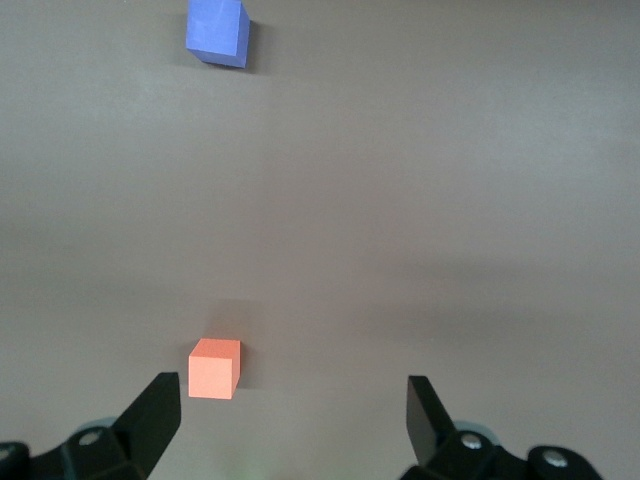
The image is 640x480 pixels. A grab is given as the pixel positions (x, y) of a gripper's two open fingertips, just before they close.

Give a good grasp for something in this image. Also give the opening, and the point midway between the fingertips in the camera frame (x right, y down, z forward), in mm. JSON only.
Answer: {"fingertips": [[189, 350], [239, 385]], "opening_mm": 90, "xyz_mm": [-158, 186, 568]}

